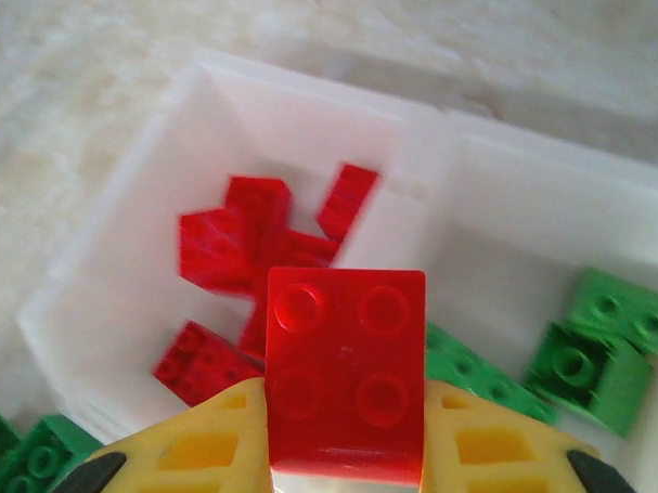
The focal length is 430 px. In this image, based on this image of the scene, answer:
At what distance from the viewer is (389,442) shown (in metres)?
0.066

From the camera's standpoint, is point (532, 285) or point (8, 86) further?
point (8, 86)

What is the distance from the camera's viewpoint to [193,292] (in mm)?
241

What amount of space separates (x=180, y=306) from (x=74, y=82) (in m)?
0.217

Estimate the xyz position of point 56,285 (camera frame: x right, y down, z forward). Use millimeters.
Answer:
(-110, 16, 172)

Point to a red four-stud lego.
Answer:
[346, 373]

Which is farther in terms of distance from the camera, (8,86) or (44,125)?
(8,86)

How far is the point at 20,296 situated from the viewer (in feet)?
0.891

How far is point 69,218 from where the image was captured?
28.4cm

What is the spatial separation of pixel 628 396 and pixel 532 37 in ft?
0.666

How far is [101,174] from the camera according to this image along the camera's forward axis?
29.1 cm

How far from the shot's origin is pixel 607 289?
0.551 feet

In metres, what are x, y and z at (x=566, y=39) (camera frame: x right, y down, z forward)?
(0.138, -0.121, 0.244)

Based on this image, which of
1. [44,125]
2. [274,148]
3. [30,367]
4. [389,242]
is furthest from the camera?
[44,125]

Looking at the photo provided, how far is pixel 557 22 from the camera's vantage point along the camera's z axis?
9.82 inches

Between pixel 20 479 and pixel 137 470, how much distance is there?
20.8 centimetres

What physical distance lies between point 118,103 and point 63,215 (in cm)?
9.0

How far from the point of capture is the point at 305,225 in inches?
9.24
